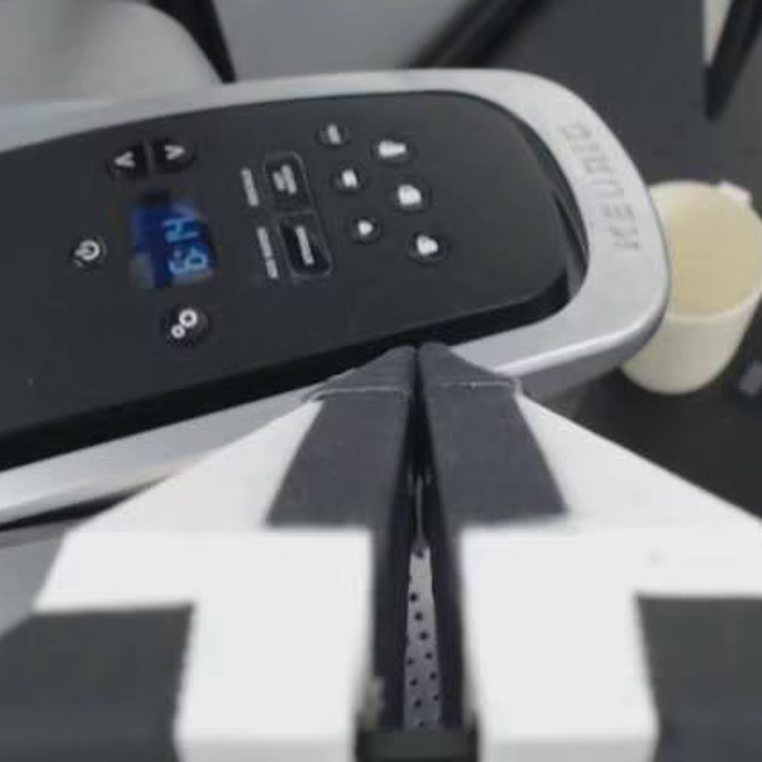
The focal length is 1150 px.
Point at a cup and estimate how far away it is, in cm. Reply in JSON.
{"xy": [719, 242], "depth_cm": 55.5}
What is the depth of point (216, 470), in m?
0.081
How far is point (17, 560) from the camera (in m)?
0.236
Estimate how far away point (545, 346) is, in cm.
26.8
